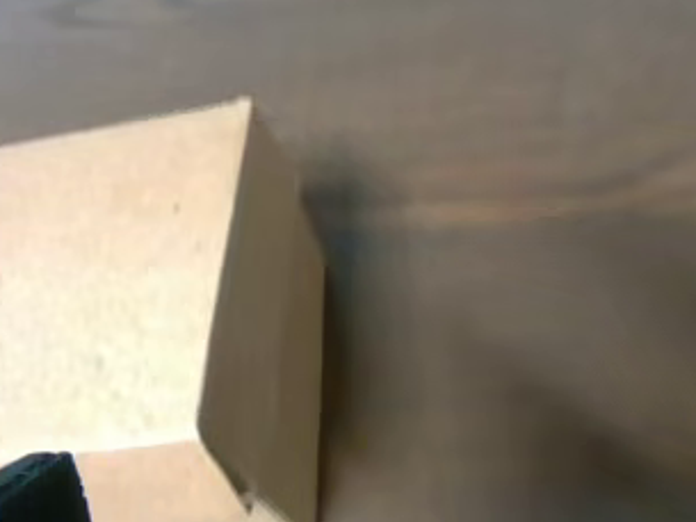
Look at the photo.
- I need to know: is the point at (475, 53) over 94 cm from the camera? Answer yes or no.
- no
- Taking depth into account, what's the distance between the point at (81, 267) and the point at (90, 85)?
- 29.5 cm
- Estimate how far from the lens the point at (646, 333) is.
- 28.6 cm
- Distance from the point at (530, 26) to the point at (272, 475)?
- 30.7 cm
